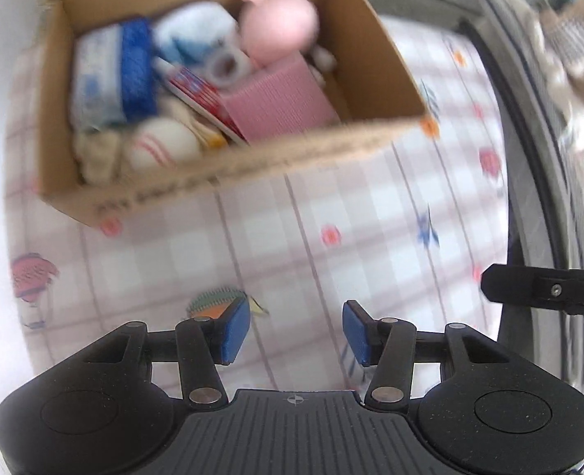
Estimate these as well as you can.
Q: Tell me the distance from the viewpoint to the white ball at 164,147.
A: 7.7 in
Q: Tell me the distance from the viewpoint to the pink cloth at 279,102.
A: 10.6 in
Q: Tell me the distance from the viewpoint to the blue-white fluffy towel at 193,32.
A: 9.6 in
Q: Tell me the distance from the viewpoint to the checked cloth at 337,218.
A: 12.4 in
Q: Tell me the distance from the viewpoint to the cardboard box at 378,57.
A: 10.3 in
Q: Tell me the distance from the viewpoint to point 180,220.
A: 10.7 in
